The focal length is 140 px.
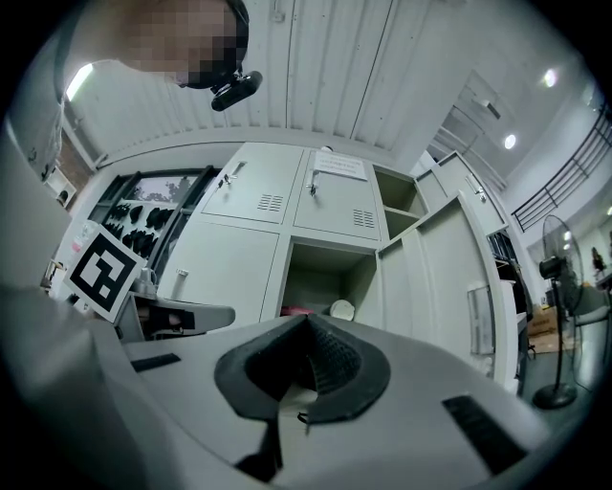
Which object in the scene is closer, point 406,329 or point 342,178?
point 406,329

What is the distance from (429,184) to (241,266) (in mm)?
836

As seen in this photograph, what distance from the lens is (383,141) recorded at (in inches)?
52.95

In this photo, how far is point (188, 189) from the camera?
127.4cm

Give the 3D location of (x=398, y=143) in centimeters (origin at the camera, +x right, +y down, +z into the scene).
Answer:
(100.4, -111.1, 125.4)

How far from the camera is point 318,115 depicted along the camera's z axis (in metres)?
1.22

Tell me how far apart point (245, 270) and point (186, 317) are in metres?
0.22

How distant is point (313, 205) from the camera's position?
1.438ft

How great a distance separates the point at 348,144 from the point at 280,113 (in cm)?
81.1

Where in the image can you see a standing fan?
[550,269]

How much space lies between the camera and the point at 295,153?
1.866ft

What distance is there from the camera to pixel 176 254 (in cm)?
31.7

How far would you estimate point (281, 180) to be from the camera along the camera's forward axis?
478 mm

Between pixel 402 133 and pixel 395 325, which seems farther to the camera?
pixel 402 133

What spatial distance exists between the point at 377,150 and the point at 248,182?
161.9cm

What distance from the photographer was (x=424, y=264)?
0.745 feet

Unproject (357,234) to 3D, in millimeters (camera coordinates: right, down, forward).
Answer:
(143, -24, 405)

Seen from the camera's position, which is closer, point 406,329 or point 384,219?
point 406,329
